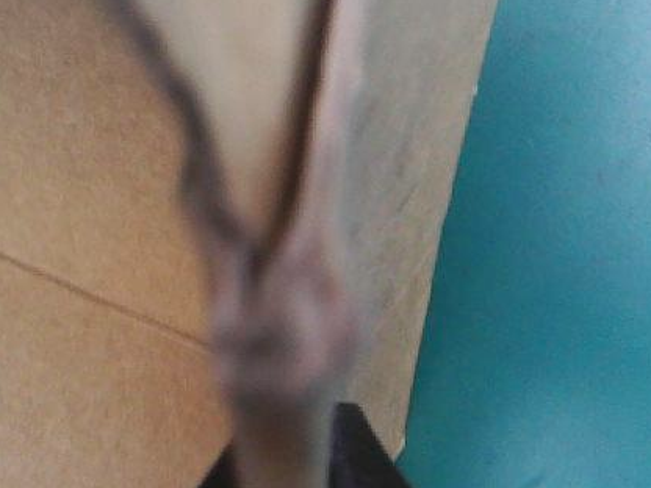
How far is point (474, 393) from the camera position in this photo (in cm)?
21.2

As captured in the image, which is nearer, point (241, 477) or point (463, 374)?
point (241, 477)

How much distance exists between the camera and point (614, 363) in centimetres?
19.7

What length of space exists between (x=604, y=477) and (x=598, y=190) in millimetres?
73

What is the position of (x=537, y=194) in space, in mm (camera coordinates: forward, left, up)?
(202, -54, 13)

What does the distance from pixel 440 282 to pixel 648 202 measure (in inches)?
2.18

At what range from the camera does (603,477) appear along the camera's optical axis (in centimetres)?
20.0

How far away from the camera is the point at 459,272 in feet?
0.69

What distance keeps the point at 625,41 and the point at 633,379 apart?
83 millimetres

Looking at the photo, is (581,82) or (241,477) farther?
(581,82)

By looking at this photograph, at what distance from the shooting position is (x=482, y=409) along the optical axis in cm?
21.1

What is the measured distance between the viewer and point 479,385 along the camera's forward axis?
211mm

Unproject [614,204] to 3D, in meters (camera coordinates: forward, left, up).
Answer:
(0.195, -0.071, 0.010)

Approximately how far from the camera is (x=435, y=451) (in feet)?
0.71

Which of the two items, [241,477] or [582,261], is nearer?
[241,477]

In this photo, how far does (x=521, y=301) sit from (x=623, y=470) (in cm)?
4.8

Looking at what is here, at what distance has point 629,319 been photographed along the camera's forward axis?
0.640 ft

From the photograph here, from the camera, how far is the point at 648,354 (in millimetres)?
194

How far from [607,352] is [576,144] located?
53 mm

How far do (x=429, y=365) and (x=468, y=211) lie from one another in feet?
0.14

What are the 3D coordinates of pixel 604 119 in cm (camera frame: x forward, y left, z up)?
(19.5, -6.8, 3.1)
